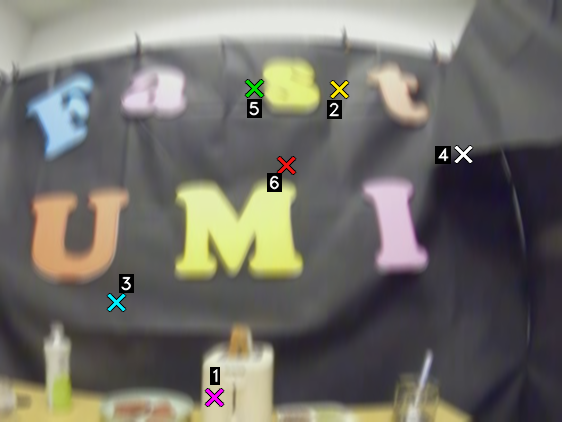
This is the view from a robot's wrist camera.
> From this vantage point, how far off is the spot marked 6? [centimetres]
~109.0 cm
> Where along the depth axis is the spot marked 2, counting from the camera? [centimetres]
~120.3 cm
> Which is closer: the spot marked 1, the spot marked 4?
The spot marked 1
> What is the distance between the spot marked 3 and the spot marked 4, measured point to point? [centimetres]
~113.6 cm
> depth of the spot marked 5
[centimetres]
~117.8 cm
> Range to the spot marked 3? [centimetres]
~87.0 cm
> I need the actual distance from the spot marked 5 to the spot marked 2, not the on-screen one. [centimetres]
~28.5 cm
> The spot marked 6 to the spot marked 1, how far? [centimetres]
~76.1 cm
